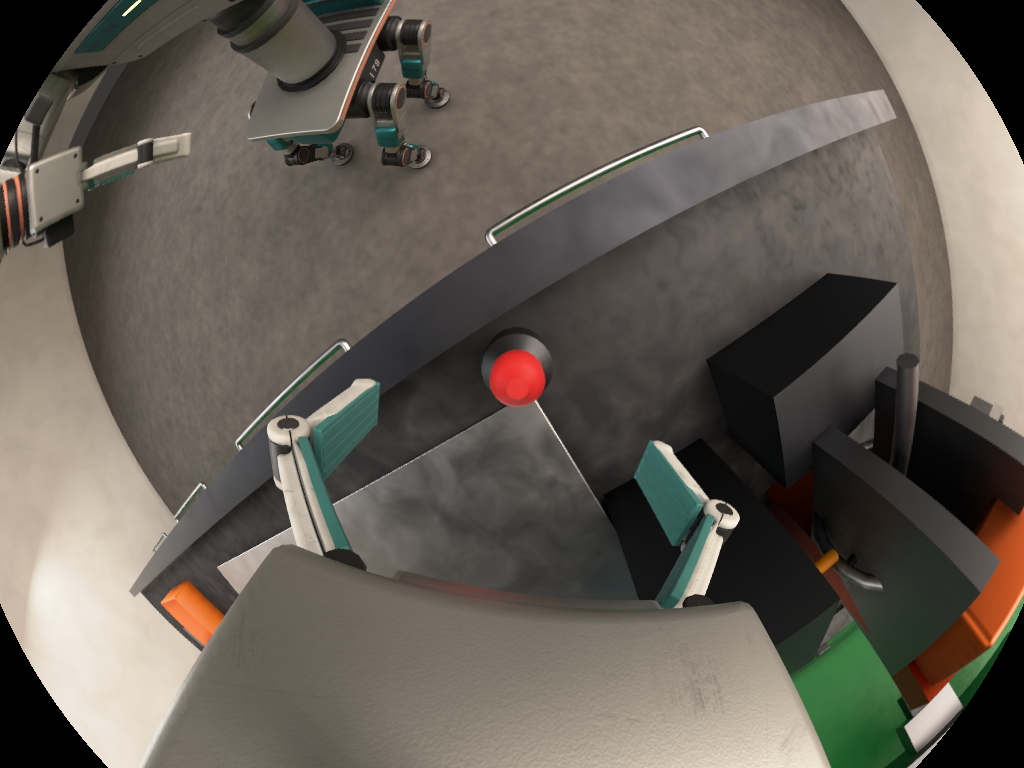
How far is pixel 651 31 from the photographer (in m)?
0.756

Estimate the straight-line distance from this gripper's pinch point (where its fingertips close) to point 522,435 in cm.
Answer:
18.0

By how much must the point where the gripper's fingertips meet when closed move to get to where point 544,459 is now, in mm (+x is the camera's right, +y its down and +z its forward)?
(34, 55, 181)

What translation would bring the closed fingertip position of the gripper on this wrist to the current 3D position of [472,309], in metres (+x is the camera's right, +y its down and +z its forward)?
(-0.032, -0.085, 0.090)

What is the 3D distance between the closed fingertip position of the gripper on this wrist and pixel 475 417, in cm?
18.9

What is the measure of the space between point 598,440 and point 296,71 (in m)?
0.922

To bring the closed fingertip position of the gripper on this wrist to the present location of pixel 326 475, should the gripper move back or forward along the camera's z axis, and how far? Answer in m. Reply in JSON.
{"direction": "back", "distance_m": 0.055}

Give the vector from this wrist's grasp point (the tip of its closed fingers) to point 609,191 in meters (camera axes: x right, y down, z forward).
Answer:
(0.076, -0.178, 0.057)

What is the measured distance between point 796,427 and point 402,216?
48.86 inches

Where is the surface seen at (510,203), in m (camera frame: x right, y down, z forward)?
(-0.005, -0.626, 1.051)

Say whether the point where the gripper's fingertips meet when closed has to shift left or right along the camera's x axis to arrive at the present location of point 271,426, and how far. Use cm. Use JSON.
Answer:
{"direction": "left", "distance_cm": 8.7}

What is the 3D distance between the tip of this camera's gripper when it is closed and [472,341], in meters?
0.177

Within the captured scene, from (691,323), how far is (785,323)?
0.383ft

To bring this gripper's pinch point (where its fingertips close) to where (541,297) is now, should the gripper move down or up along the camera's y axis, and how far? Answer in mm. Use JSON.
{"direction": "up", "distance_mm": 109}

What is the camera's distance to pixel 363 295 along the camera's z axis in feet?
3.792

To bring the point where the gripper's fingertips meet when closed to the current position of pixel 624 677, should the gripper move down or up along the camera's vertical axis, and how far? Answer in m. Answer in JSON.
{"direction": "down", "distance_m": 0.017}

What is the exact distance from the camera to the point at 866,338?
197mm

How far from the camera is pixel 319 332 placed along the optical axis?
1201 mm

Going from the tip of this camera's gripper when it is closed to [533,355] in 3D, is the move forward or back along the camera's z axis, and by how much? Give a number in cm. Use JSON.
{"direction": "forward", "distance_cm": 10.2}

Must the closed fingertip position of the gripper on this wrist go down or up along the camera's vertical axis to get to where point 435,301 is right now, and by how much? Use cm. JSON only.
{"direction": "up", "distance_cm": 9.1}
